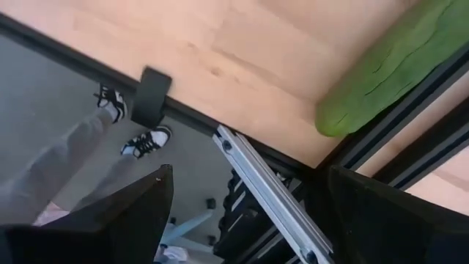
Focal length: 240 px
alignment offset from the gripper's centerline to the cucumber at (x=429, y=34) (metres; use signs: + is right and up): (0.111, 0.062)
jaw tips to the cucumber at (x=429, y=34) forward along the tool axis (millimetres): 62
